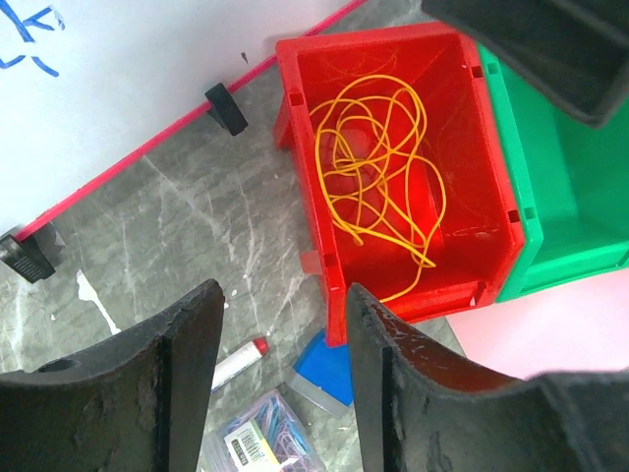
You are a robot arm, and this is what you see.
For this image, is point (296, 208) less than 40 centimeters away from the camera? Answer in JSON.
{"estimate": true}
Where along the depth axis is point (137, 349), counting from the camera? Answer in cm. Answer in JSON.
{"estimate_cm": 8}
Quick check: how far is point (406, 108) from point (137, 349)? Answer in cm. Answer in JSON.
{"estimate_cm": 29}
